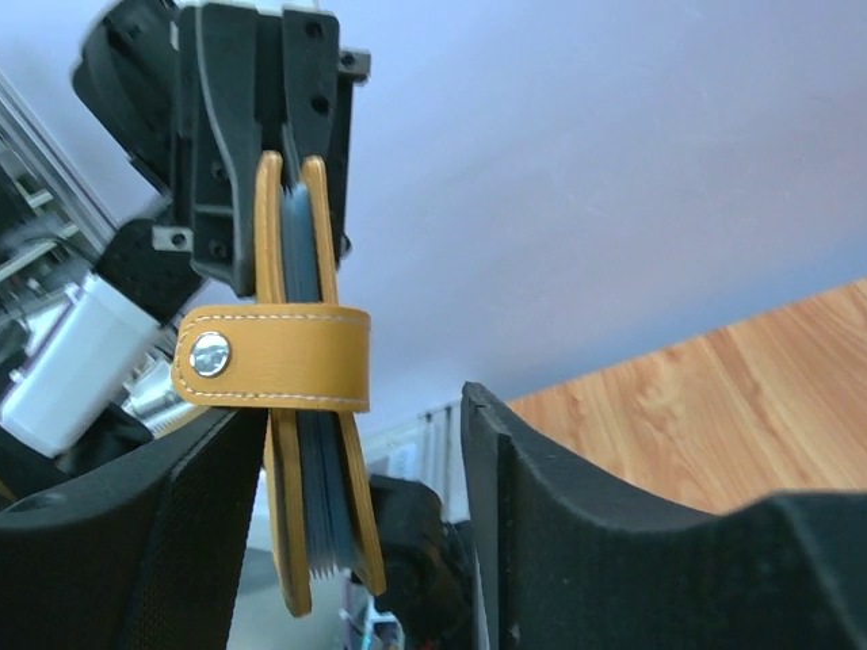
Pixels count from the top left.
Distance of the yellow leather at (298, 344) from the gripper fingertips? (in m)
Approx. 0.038m.
